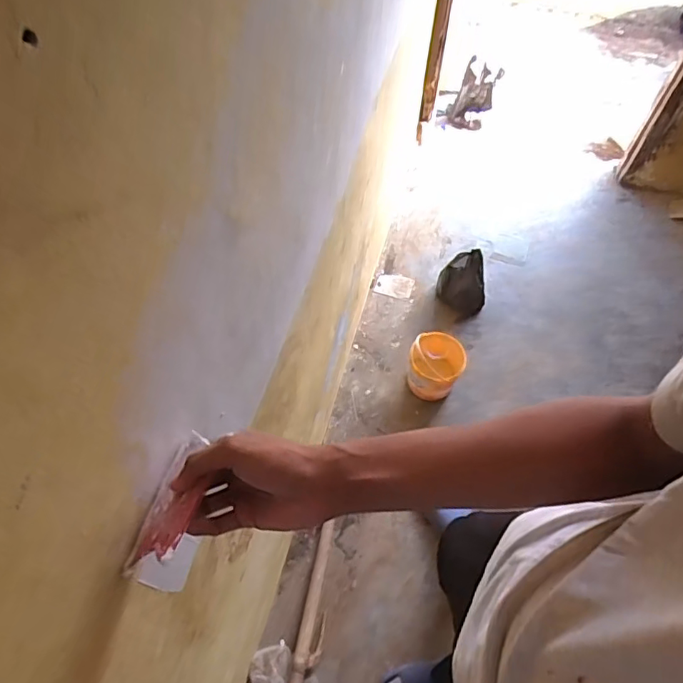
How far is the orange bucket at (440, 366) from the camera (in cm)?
160.8
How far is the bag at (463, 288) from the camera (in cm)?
174.2
